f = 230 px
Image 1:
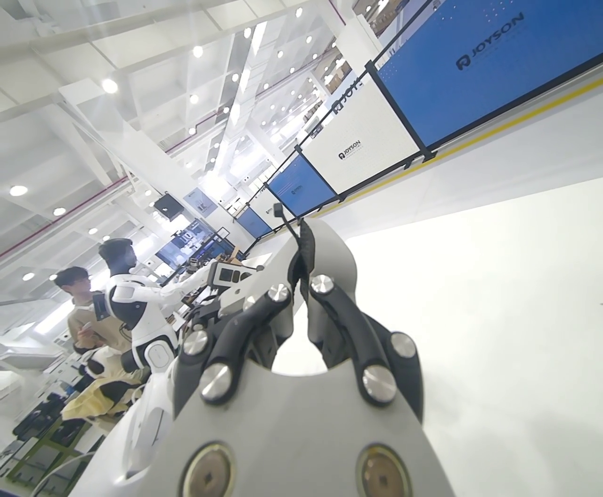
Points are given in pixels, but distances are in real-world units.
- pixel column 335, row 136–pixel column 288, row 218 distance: 2.10 meters
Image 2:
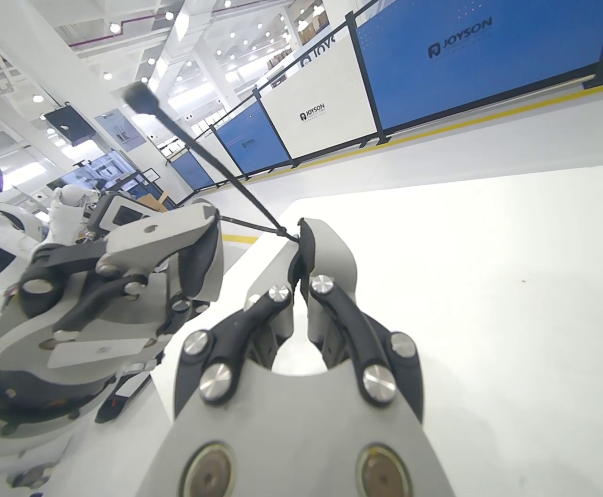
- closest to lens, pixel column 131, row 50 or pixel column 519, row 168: pixel column 519, row 168
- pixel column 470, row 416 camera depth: 0.19 meters
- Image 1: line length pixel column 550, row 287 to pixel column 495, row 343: 0.10 meters
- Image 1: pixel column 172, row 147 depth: 6.81 meters
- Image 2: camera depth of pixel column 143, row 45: 4.46 meters
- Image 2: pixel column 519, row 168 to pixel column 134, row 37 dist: 6.83 meters
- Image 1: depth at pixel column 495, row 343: 0.27 meters
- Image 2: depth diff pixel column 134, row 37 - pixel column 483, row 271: 4.05 meters
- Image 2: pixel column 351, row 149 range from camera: 2.55 meters
